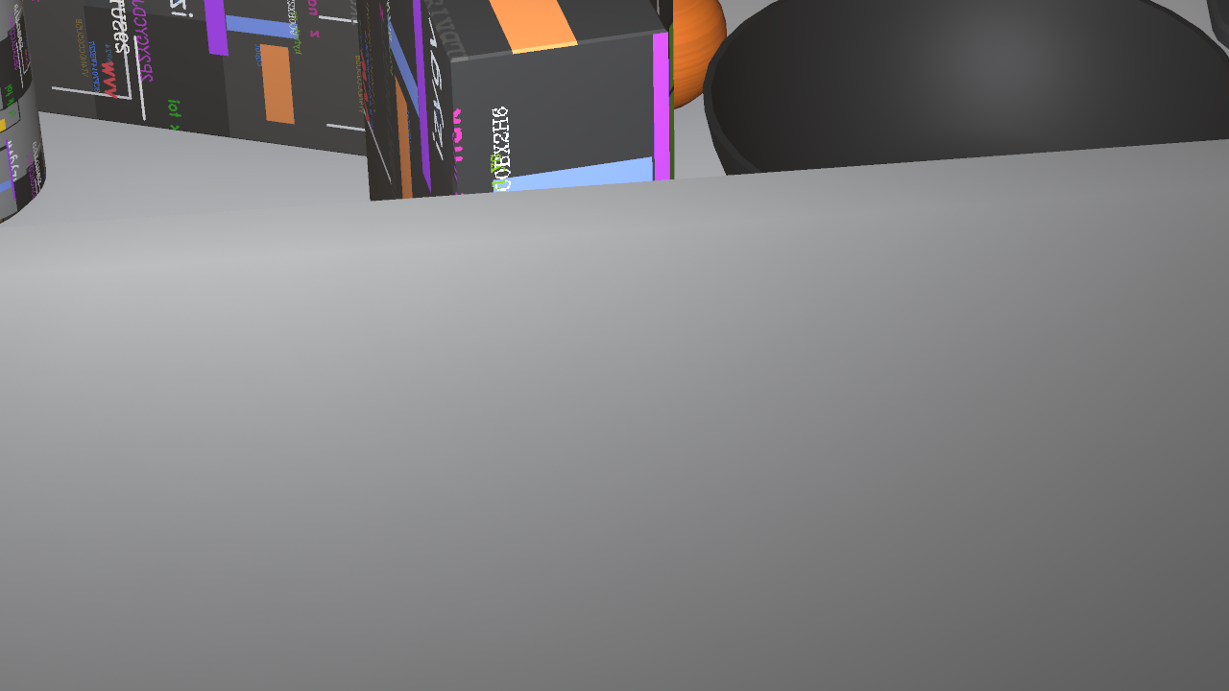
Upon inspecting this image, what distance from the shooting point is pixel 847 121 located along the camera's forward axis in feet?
4.103

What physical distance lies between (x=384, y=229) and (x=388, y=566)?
0.093 metres

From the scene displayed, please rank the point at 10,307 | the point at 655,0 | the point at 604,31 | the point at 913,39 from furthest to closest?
the point at 913,39, the point at 655,0, the point at 604,31, the point at 10,307

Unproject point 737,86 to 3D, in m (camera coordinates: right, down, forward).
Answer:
(0.044, -0.093, 1.214)

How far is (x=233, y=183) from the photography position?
1269mm

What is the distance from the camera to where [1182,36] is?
1214mm

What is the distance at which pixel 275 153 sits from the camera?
4.220 feet

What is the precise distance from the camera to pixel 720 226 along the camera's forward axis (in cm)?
78.2

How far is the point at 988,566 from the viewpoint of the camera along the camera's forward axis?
33.38 inches

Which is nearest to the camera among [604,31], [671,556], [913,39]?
[671,556]

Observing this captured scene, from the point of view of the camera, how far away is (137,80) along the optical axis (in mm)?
1292

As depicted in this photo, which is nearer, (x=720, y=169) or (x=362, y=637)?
(x=362, y=637)

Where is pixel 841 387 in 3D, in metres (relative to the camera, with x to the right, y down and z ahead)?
(0.055, 0.010, 0.811)

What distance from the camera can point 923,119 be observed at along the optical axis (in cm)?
125.9

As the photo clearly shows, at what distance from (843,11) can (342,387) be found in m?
0.495

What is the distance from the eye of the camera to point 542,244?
77.9cm

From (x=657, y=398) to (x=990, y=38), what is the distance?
0.486m

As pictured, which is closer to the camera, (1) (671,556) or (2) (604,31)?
(1) (671,556)

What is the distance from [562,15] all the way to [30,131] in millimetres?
363

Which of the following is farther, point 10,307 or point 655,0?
point 655,0

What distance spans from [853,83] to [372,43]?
0.251 m

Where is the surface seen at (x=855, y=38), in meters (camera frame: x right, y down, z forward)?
(0.090, -0.114, 1.253)
